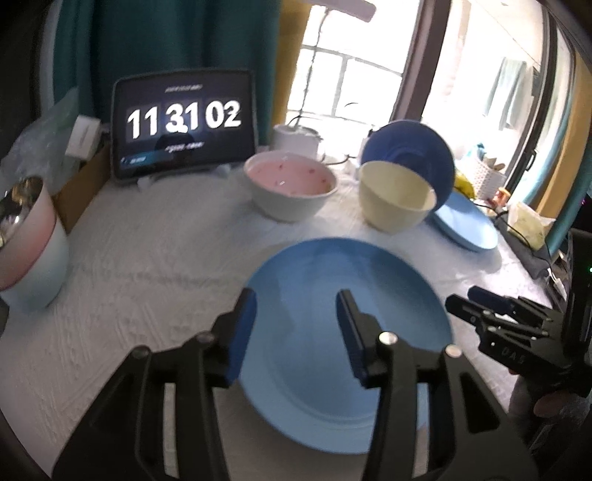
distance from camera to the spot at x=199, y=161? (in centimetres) 32.3 cm.
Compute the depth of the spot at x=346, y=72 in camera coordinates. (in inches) 60.4 in.
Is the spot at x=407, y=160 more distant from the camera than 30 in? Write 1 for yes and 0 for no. 0
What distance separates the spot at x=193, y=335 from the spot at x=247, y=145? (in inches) 12.1 in.
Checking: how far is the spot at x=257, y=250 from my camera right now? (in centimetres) 24.4 cm.
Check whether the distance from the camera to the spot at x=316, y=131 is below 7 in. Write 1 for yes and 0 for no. 0
